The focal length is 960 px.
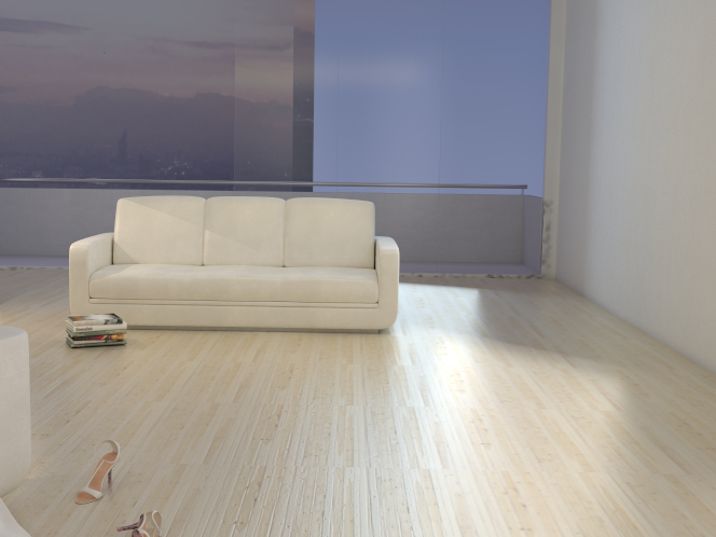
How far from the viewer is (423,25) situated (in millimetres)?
9143

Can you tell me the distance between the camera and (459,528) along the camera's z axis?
9.79 feet

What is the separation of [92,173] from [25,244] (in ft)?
12.2

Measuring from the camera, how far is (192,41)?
1485 centimetres

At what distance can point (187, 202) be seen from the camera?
269 inches

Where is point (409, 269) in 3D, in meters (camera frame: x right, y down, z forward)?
(0.50, 0.01, 9.41)

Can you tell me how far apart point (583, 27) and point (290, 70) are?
8.98 feet

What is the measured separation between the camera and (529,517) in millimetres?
3099

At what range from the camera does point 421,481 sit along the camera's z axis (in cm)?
342

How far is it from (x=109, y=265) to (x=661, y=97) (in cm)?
387

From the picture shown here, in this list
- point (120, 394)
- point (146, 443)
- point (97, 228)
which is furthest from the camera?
point (97, 228)

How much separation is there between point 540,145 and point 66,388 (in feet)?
19.4

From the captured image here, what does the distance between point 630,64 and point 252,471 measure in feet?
15.6

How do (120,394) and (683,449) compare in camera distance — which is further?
(120,394)

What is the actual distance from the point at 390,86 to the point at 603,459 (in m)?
6.06

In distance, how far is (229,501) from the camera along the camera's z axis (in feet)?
10.4

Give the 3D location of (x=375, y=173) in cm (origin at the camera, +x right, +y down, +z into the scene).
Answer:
(17, -93, 930)

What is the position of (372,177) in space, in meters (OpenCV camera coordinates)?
(0.14, -0.89, 9.30)

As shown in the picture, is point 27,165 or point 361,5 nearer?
point 361,5

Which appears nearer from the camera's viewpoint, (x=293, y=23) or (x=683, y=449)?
(x=683, y=449)

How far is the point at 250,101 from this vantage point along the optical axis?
9.22 meters

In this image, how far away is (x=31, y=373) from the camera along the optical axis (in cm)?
495

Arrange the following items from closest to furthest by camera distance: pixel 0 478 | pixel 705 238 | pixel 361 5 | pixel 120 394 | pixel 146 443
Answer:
1. pixel 0 478
2. pixel 146 443
3. pixel 120 394
4. pixel 705 238
5. pixel 361 5
